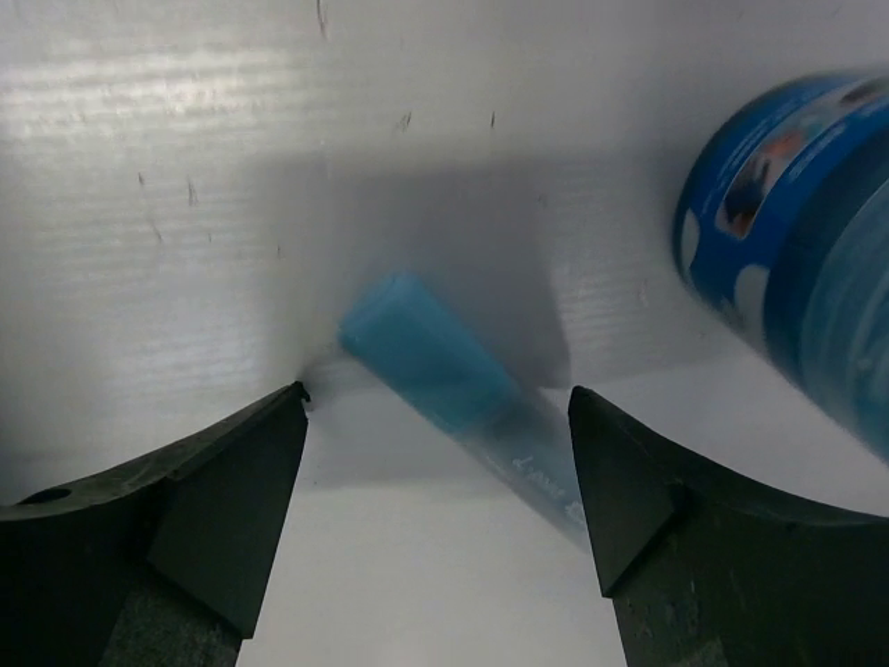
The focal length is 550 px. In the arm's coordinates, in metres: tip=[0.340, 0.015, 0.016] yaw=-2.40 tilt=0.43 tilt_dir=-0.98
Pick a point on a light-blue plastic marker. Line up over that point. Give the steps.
Light-blue plastic marker: at (449, 377)
Spot straight below the gripper: (435, 399)
Error right in the image ≈ 0.003 m
Error up in the image ≈ 0.014 m
Image right, in the arm's axes = (cos(yaw), sin(yaw)) = (cos(-2.40), sin(-2.40)) = (-0.737, -0.675)
Image up, in the arm's axes = (-sin(yaw), cos(yaw)) = (0.675, -0.737)
Move = error right × image right + error up × image up = 0.003 × (-0.737, -0.675) + 0.014 × (0.675, -0.737) = (0.007, -0.012) m
New position = tip + move = (0.340, 0.015) + (0.007, -0.012) = (0.347, 0.003) m
Distance to move = √(0.007² + (-0.012)²) = 0.014 m
Lined up to begin with (within 0.02 m)? 0.014 < 0.02, so yes
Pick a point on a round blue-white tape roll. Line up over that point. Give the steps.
Round blue-white tape roll: at (806, 250)
Spot straight below the gripper: (435, 399)
Error right in the image ≈ 0.063 m
Error up in the image ≈ 0.054 m
Image right, in the arm's axes = (cos(yaw), sin(yaw)) = (cos(-2.40), sin(-2.40)) = (-0.737, -0.675)
Image up, in the arm's axes = (-sin(yaw), cos(yaw)) = (0.675, -0.737)
Move = error right × image right + error up × image up = 0.063 × (-0.737, -0.675) + 0.054 × (0.675, -0.737) = (-0.010, -0.082) m
New position = tip + move = (0.340, 0.015) + (-0.010, -0.082) = (0.330, -0.067) m
Distance to move = √((-0.010)² + (-0.082)²) = 0.083 m
Lined up to begin with (within 0.02 m)? 0.083 ≥ 0.02, so no
